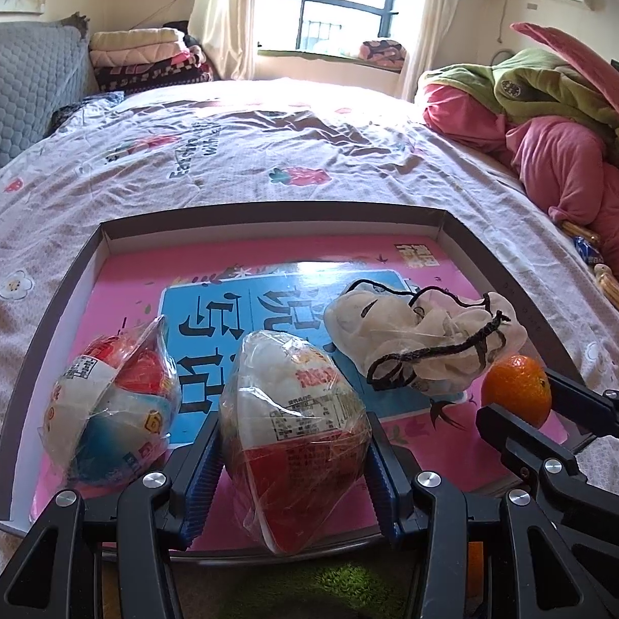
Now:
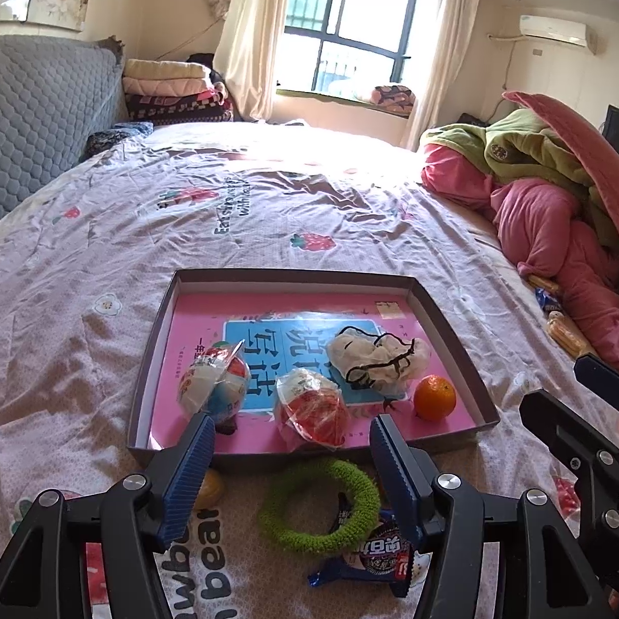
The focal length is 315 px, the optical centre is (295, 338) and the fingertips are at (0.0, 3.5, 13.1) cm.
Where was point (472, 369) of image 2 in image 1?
[555, 340]
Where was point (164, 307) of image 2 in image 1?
[74, 276]
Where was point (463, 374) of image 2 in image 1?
[538, 349]
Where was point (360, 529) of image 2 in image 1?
out of view
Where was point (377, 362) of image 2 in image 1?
[437, 344]
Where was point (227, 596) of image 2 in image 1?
out of view
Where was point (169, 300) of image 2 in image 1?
[86, 265]
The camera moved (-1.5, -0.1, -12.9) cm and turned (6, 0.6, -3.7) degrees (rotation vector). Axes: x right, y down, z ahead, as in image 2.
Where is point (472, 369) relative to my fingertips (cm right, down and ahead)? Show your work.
In image 1: (555, 340)
Lens distortion: too large to triangulate
Estimated depth ≈ 27.9 cm
Right of the camera ≈ 17.7 cm
Down from the camera ≈ 3.1 cm
Offset = (right, down, depth) - fingertips = (17.7, 3.1, 27.9) - (0.0, 3.5, 13.1) = (17.7, -0.4, 14.8) cm
Would closing now pinch that exact spot? no
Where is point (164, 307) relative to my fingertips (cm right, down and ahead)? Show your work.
In image 1: (74, 276)
Lens distortion: too large to triangulate
Estimated depth ≈ 30.2 cm
Right of the camera ≈ -13.5 cm
Down from the camera ≈ -3.1 cm
Offset = (right, down, depth) - fingertips = (-13.5, -3.1, 30.2) - (0.0, 3.5, 13.1) = (-13.5, -6.6, 17.1) cm
Would closing now pinch that exact spot? no
